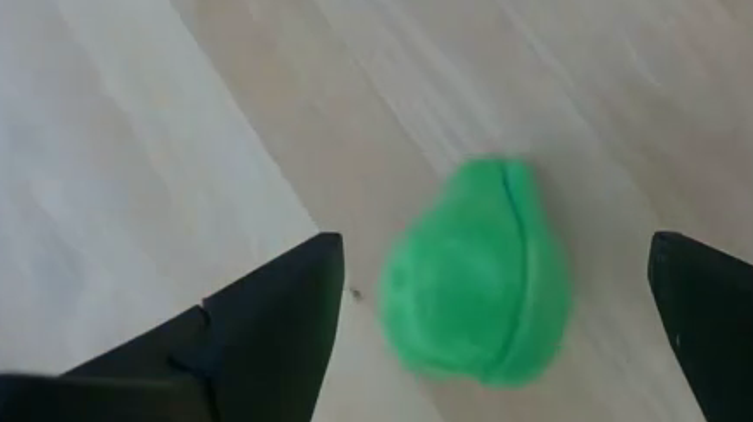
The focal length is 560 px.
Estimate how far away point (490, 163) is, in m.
0.16
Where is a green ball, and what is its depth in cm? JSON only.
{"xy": [475, 268], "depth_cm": 13.0}
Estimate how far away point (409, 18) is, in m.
0.18
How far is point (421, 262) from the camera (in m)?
0.13
